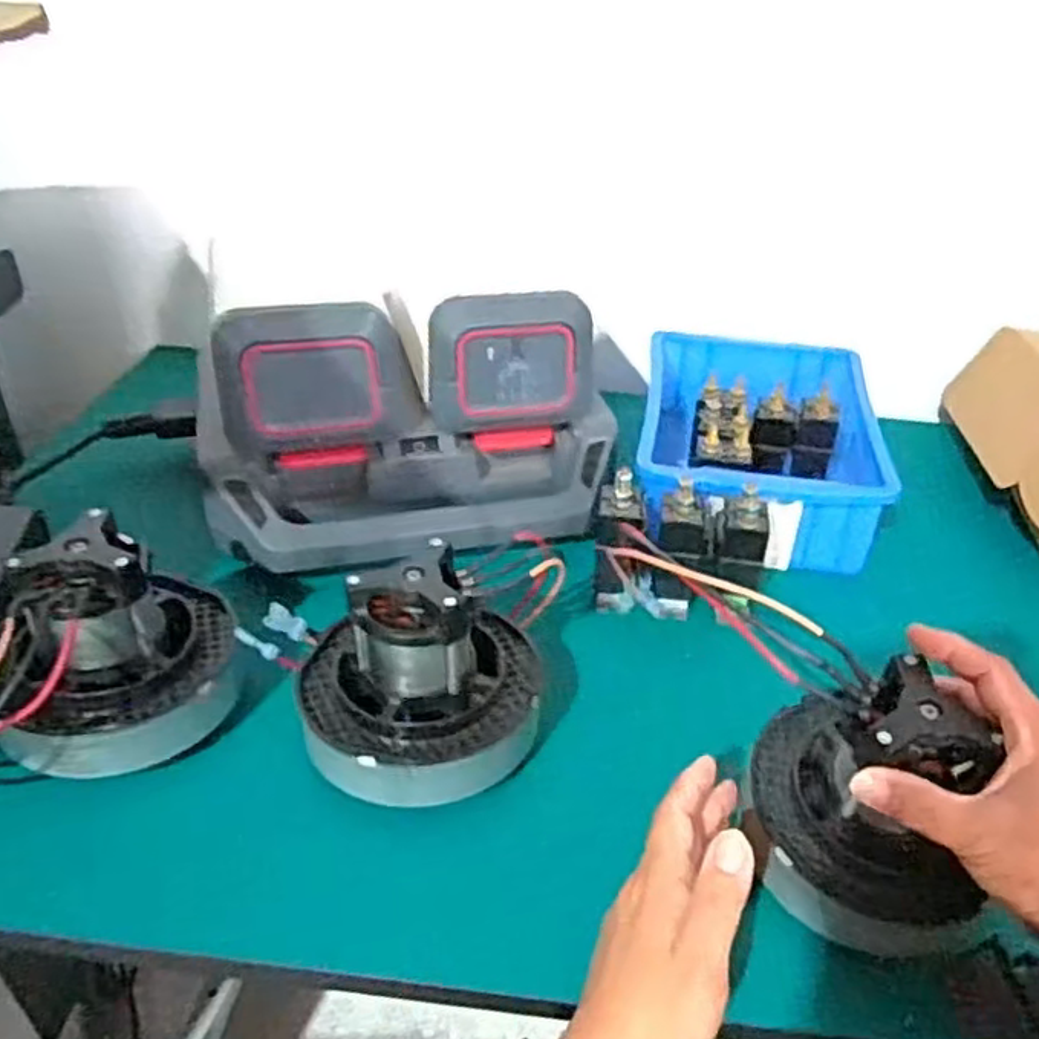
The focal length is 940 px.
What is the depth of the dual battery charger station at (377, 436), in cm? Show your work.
Endpoints: (194, 449), (617, 426)
Real span ≈ 28.0 cm
Span in pixels = √((617 − 194)² + (449 − 426)²) = 424 px
Depth = focal length × real span / span in pixels = 940 × 28.0 / 424 = 62.1 cm
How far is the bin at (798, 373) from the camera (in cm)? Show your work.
Endpoints: (633, 461), (893, 463)
Real span ≈ 20.4 cm
Span in pixels = √((893 − 633)² + (463 − 461)²) = 260 px
Depth = focal length × real span / span in pixels = 940 × 20.4 / 260 = 73.8 cm
